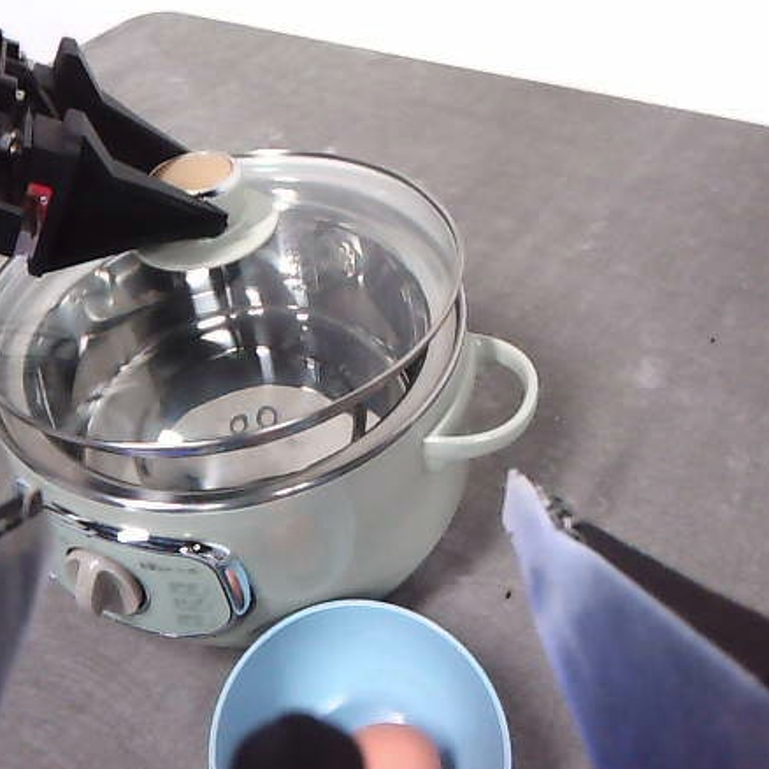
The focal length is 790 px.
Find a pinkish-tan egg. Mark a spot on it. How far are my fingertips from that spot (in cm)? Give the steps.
Where the fingertips would meet: pixel (285, 510), depth ≈ 13.4 cm
Pinkish-tan egg: pixel (397, 754), depth ≈ 34.6 cm
Ahead = object depth - fingertip depth = 34.6 - 13.4 = 21.2 cm
Right of the fingertips ≈ 4.9 cm
Down from the fingertips ≈ 14.6 cm
Distance = √(ahead² + right² + down²) = √(21.2² + 4.9² + 14.6²) = 26.2 cm
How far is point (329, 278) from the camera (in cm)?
45.5
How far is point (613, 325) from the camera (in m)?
0.543
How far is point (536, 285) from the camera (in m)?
0.582
